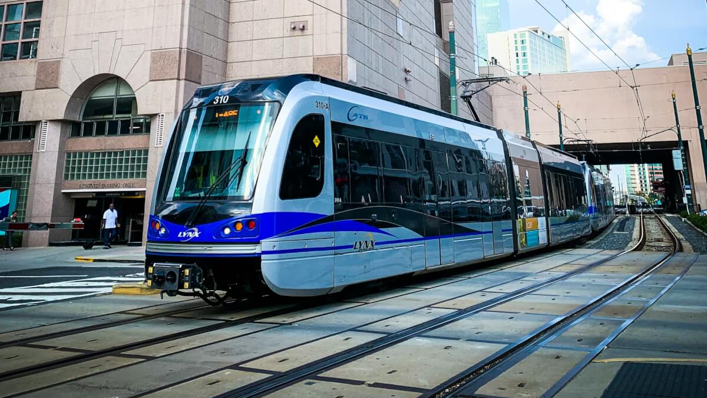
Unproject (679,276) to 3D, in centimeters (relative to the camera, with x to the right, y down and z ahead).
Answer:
(682, 163, 1037)

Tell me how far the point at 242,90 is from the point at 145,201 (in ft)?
59.2

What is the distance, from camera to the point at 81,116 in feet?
84.3

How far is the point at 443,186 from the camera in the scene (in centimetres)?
1066

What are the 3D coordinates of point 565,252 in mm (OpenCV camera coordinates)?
(7429, 1880, 17344)

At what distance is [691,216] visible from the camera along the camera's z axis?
31078 mm

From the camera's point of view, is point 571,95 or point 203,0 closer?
point 203,0

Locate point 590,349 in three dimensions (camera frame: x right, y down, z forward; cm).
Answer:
(241, 153, 504)

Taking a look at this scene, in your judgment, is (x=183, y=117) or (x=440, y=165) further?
(x=440, y=165)

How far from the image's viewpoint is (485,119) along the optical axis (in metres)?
52.7

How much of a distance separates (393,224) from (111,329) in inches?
187

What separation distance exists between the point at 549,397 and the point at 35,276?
14488mm

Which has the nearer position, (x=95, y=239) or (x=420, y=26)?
(x=95, y=239)

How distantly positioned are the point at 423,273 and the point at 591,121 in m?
48.5

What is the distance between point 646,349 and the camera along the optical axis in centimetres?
502

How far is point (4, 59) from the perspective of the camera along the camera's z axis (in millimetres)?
27438

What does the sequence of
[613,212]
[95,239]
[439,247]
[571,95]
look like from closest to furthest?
[439,247], [95,239], [613,212], [571,95]

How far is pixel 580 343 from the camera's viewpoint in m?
5.30

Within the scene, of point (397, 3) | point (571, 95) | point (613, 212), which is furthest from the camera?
point (571, 95)

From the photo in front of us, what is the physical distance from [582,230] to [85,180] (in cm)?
2359

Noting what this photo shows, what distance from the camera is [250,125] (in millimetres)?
7035

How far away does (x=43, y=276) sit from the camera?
13609 millimetres

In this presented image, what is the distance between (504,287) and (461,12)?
43.0 meters
